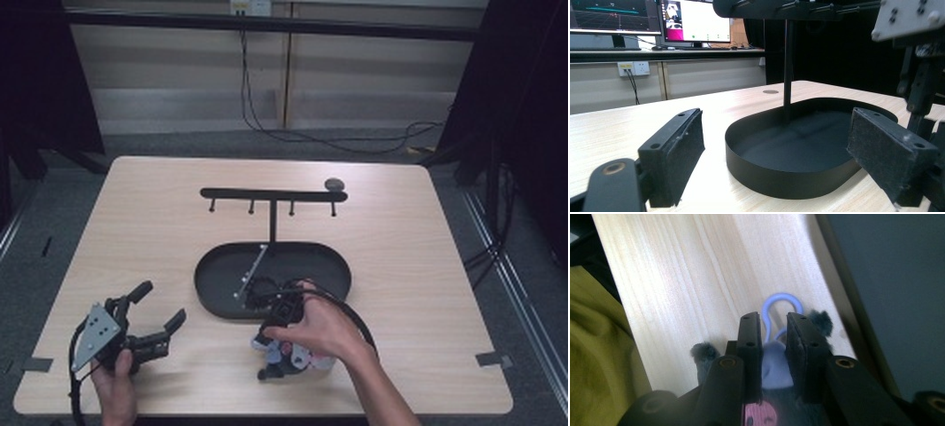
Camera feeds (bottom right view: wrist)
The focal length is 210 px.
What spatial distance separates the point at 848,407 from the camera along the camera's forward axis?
0.05 m

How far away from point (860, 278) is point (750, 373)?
0.10 meters

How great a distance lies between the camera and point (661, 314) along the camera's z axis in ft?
0.53

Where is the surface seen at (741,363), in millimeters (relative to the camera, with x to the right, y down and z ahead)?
(-6, 15, 71)

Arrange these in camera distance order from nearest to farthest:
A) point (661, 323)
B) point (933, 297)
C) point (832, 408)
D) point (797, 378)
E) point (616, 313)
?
point (832, 408), point (797, 378), point (933, 297), point (661, 323), point (616, 313)

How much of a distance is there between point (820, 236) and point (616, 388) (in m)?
0.23

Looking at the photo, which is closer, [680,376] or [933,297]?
[933,297]

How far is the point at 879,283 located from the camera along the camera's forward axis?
135 mm

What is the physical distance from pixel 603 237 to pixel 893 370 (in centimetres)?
23.7

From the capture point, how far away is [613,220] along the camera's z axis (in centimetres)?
16.3

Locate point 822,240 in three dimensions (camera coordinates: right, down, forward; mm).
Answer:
(43, -53, 139)

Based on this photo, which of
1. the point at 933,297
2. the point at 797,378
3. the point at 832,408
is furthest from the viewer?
the point at 933,297

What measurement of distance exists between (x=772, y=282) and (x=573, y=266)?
305mm

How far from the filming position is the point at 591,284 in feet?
0.83

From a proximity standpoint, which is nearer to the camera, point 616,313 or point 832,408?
point 832,408

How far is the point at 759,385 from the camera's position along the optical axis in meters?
0.08

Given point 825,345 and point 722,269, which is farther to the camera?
point 722,269

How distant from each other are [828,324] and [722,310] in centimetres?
7.6

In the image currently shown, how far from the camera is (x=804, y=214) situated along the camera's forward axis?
0.459 ft

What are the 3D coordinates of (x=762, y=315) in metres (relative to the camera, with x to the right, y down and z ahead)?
(0.003, -0.003, 0.149)

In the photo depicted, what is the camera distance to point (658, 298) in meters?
0.16

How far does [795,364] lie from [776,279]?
0.08 metres

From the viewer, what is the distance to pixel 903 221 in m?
0.13
